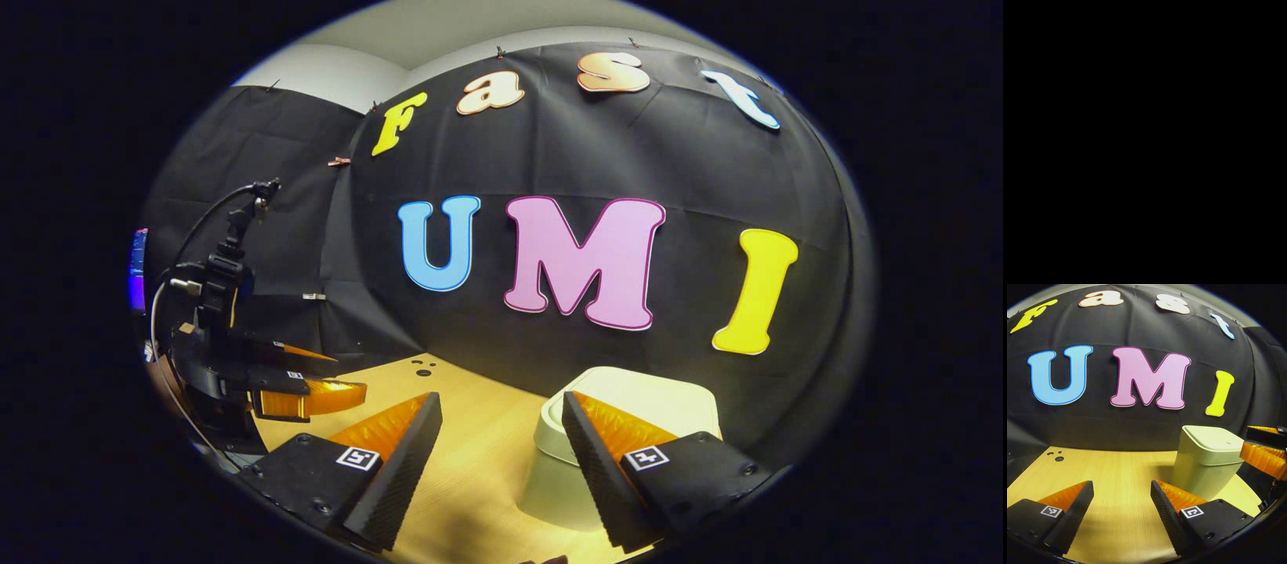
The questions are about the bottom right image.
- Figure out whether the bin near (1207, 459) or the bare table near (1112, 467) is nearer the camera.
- The bin
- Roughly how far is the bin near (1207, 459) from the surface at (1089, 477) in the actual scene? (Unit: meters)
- 0.471 meters
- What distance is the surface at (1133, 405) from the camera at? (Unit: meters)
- 0.559 meters
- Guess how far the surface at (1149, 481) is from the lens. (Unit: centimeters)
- 48.6 centimeters
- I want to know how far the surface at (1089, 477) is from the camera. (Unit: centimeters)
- 45.5 centimeters
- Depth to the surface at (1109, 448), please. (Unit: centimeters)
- 65.9 centimeters
